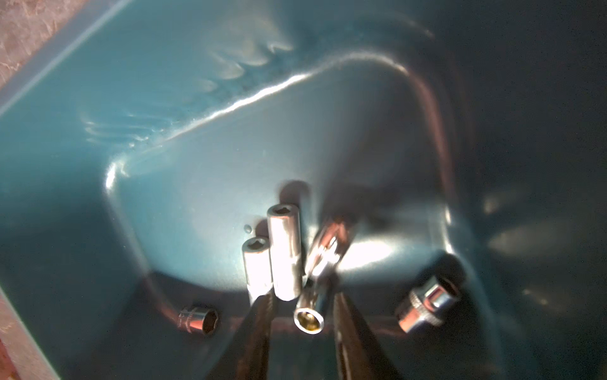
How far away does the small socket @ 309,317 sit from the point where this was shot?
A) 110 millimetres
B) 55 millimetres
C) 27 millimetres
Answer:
A
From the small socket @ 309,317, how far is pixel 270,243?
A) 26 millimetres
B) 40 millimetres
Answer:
B
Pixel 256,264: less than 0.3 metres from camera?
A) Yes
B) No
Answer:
A
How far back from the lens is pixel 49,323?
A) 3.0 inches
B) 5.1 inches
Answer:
B
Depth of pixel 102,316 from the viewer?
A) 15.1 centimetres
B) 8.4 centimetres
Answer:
A
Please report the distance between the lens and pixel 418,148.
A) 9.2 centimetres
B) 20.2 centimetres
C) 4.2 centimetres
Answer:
A
